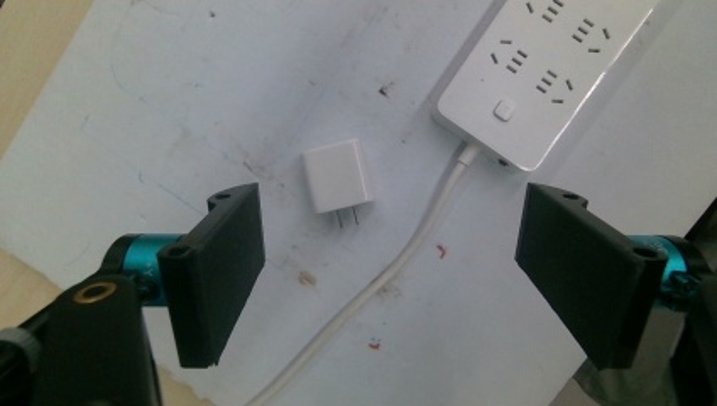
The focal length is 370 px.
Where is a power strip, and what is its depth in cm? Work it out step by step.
Position in the image: (552, 44)
Endpoints: (493, 20), (590, 92)
Size in the image = √((590 - 493)² + (92 - 20)²) = 121 px
Physical size ≈ 8.6 cm
Depth = focal length · physical size / size in the image = 370 · 8.6 / 121 = 26.3 cm
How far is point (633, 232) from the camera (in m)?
0.285
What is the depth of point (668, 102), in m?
0.281
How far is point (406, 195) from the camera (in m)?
0.297
